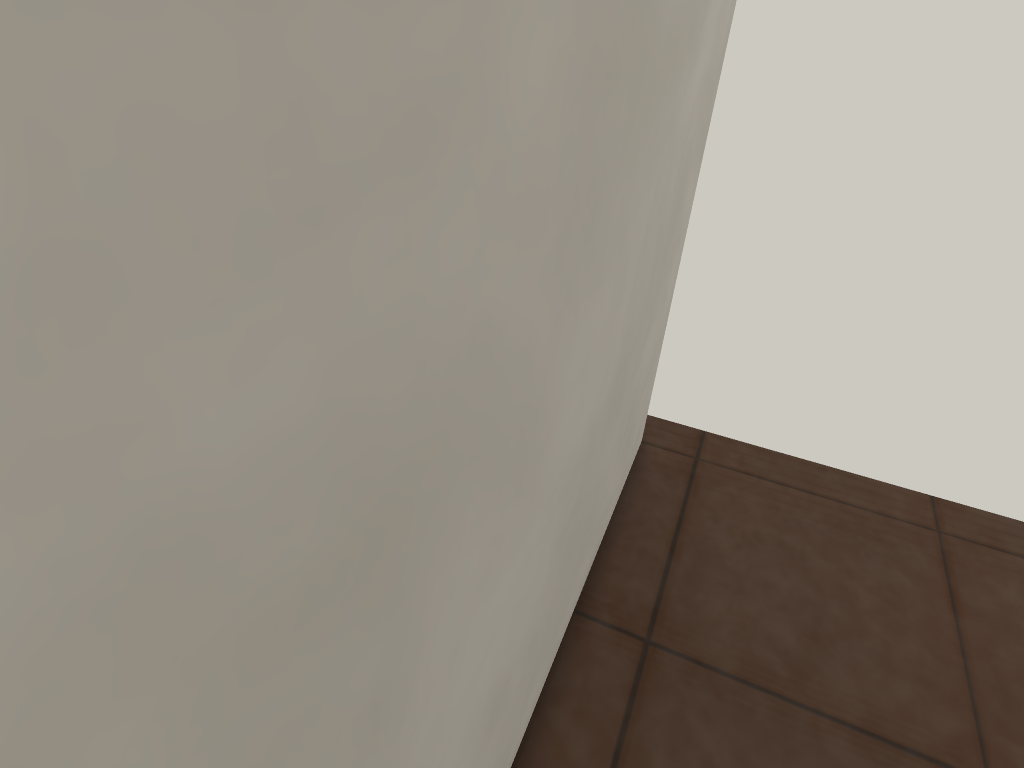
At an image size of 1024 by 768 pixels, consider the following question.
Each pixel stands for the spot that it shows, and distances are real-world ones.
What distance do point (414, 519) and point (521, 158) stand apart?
16.6 centimetres

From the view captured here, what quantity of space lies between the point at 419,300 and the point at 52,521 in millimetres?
123

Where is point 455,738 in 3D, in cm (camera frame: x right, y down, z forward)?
(-4.2, 26.2, 41.2)

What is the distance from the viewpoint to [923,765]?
29.18 inches

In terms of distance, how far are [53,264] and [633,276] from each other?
539 mm

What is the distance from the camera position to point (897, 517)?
1.08 metres

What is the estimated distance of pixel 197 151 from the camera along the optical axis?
108 mm

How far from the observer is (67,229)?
9.1 centimetres

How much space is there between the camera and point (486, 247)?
238mm

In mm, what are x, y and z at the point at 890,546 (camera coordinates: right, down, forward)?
(696, 299, 1027)

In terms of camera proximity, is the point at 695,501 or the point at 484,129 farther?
the point at 695,501

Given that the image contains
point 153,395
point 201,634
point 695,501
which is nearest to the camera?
point 153,395

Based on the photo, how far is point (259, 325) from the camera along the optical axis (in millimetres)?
134

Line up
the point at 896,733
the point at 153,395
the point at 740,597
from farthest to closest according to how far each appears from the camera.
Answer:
the point at 740,597 > the point at 896,733 > the point at 153,395

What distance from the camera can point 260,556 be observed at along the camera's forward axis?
156 millimetres

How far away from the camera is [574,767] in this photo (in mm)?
731

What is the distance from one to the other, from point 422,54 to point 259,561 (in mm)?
153

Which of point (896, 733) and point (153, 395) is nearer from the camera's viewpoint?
point (153, 395)

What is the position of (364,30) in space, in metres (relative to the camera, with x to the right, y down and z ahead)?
(-0.037, -0.088, 0.140)

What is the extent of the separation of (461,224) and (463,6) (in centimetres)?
6.9

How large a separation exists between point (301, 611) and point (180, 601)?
0.179 feet

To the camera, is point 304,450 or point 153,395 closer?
point 153,395

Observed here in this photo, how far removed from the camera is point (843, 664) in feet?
2.78
